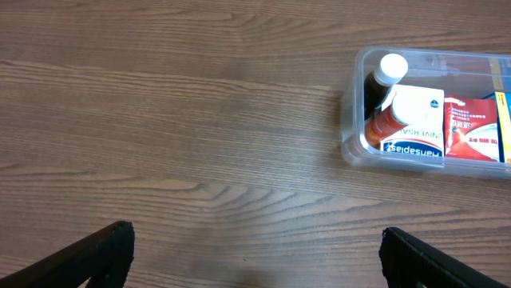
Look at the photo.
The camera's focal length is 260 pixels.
wrist camera vertical offset from the gripper's centerline to the container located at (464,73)
Report lengths in millimeters.
Answer:
up 11
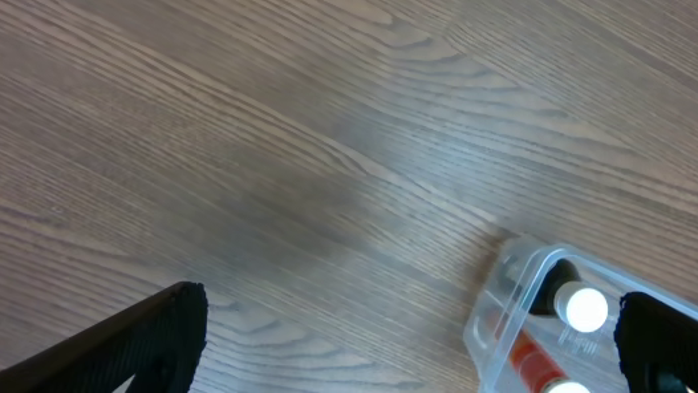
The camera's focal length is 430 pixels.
wrist camera vertical offset from the gripper's centerline to the container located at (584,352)
Report lengths in millimeters.
Answer:
down 278
